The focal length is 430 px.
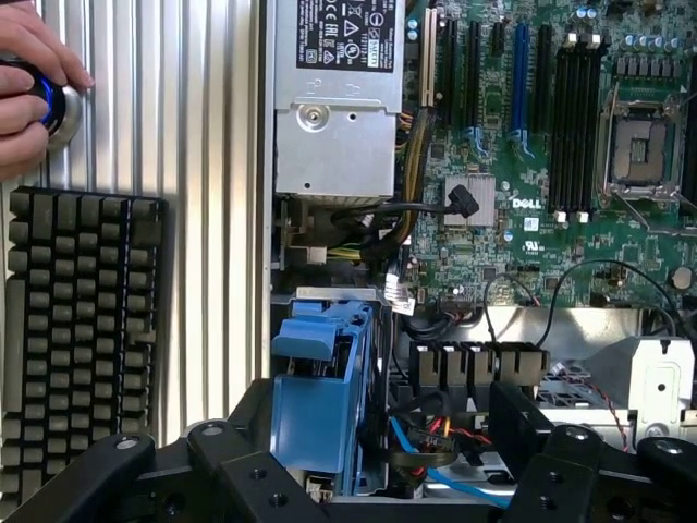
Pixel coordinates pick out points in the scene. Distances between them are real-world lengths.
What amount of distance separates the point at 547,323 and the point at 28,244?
1.529 ft

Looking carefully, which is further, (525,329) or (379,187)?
(525,329)

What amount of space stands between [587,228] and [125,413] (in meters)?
0.445

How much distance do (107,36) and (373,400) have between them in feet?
1.263

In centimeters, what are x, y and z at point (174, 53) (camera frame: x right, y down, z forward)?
(-15.6, -19.0, 38.1)

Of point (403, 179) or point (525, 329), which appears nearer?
point (403, 179)

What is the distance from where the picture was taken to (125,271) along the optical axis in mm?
359

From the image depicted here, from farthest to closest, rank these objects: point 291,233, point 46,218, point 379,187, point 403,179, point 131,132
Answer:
point 131,132 → point 46,218 → point 403,179 → point 291,233 → point 379,187

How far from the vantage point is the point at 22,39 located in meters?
0.307

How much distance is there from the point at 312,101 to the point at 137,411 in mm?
308

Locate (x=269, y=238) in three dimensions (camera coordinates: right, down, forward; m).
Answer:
(-0.041, -0.015, 0.225)

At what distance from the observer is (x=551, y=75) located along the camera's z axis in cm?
37.3

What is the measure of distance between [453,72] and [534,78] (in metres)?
0.073

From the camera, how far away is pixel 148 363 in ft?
1.216

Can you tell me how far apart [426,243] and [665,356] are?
201mm

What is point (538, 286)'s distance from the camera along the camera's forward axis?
393 mm

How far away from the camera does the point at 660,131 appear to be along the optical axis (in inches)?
15.09

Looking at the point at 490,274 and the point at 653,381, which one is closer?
the point at 653,381

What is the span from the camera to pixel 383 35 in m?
0.221

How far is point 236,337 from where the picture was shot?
0.400m

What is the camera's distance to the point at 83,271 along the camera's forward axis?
1.175 ft

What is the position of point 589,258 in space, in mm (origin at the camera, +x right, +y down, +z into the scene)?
(224, -7, 394)

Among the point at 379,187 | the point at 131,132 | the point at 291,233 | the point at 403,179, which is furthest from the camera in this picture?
the point at 131,132
